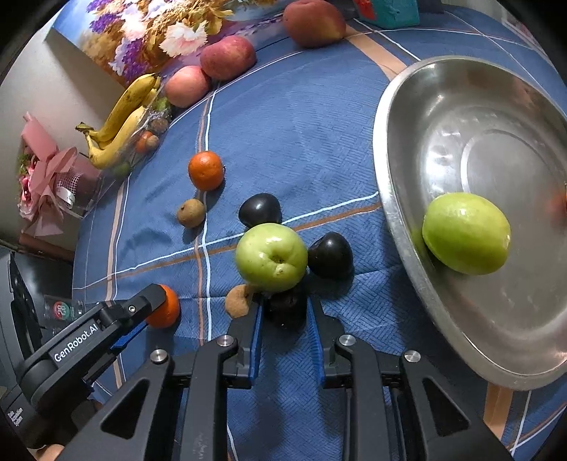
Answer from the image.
Edge to edge, how wide is the green apple at 270,256? Report lengths in centimeters.
Answer: 3.6cm
Where along the depth axis is the small orange at 205,168, counting from the camera? Report lengths in centimeters.
Answer: 16.2cm
